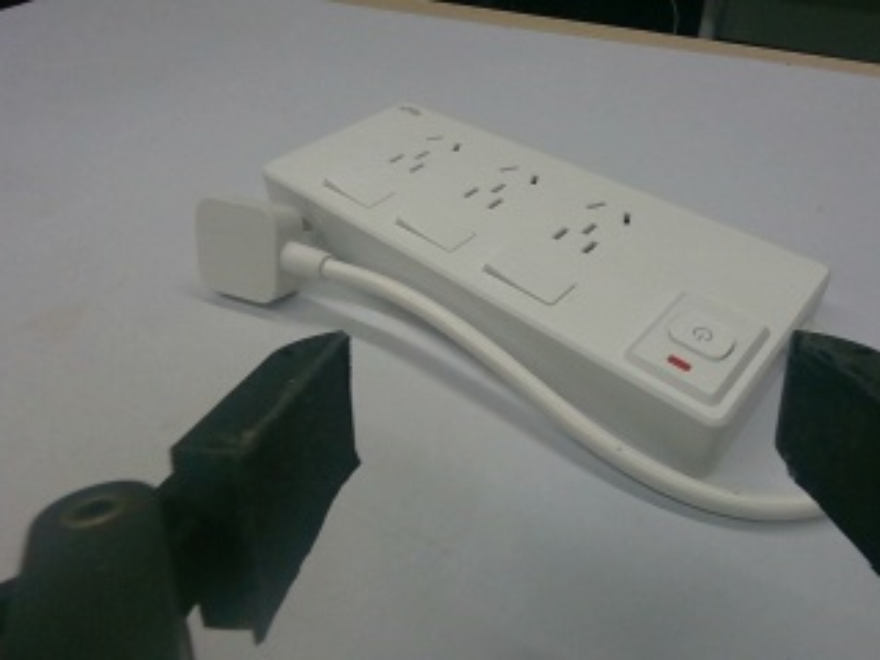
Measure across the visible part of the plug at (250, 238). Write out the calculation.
True span ≈ 3.6 cm
Opposite edges: (250, 202), (250, 301)
Apparent span = 301 - 202 = 99 px
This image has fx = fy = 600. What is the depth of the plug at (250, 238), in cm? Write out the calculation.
Distance = focal length · true span / apparent span = 600 · 3.6 / 99 = 21.8 cm
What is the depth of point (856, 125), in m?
0.340
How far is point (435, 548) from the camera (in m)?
0.157
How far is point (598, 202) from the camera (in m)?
0.233
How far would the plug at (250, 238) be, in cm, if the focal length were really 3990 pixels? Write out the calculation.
Distance = focal length · true span / apparent span = 3990 · 3.6 / 99 = 145.1 cm
